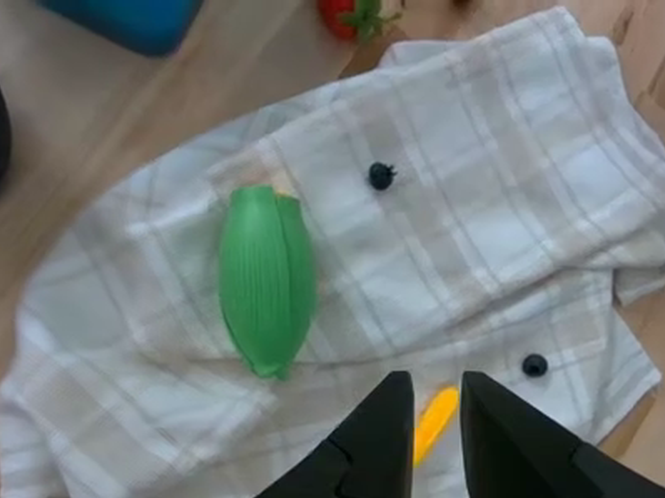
> To make space for a caption beside the green pod, away from the dark berry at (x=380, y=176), should the image be padded on the right or left edge?
left
> Suppose the white checked towel at (x=480, y=259) moved straight down the image without any sideways drift. Would it end up in the left half of the frame?
no
> Looking from the camera, on which side of the green pod would you find the dark berry, left or right?
right
> Which way should the white checked towel at (x=480, y=259) slide to get farther from the centre of the photo, left or right?
right
> If you convert top-origin pixel y to y-up coordinates using y' = height - y, which has the larger y', the green pod or the dark berry?
the dark berry
